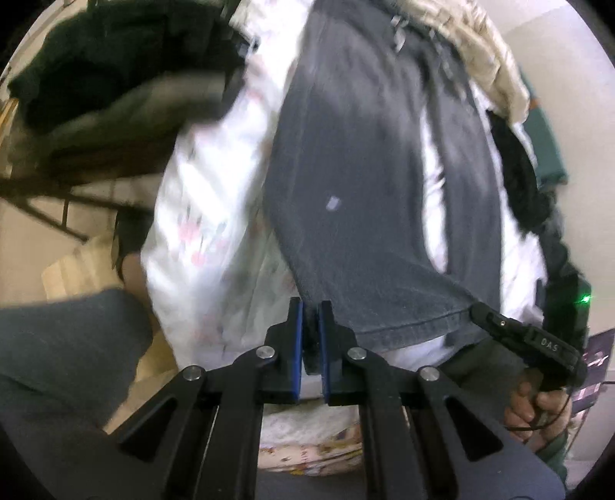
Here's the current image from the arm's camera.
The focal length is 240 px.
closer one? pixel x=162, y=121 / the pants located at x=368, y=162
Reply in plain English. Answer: Between pixel x=162, y=121 and the pants located at x=368, y=162, the lens is nearest to pixel x=162, y=121.
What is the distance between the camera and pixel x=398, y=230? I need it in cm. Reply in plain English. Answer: From where the picture was taken, pixel x=398, y=230 is about 30.5 cm away.
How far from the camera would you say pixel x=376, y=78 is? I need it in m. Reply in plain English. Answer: In camera coordinates, pixel x=376, y=78 has a depth of 0.339 m.
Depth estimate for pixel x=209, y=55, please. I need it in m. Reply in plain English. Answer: The camera sees pixel x=209, y=55 at a depth of 0.153 m.
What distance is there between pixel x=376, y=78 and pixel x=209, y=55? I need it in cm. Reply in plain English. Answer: Taking depth into account, pixel x=376, y=78 and pixel x=209, y=55 are 31.2 cm apart.
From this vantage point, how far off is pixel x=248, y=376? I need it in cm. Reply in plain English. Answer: In camera coordinates, pixel x=248, y=376 has a depth of 6.7 cm.
